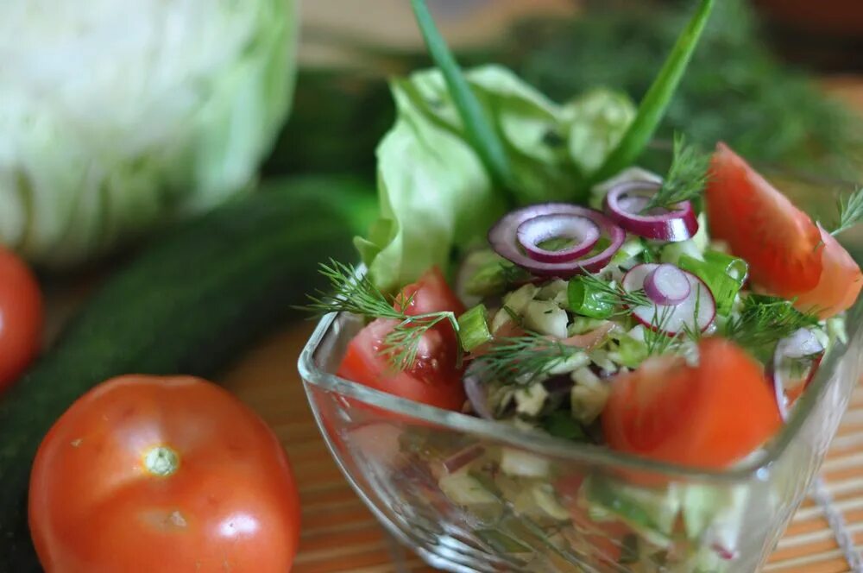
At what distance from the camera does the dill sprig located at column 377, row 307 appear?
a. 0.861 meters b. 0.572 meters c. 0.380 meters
c
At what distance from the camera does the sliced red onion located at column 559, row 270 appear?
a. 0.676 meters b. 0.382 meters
b
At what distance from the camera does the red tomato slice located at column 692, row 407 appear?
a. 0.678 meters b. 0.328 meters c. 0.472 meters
b
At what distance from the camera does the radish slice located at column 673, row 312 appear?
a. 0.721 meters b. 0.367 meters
b
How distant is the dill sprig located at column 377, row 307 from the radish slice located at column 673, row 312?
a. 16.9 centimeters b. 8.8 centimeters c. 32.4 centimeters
b
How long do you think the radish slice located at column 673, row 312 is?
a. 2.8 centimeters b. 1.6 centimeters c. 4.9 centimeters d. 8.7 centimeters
a
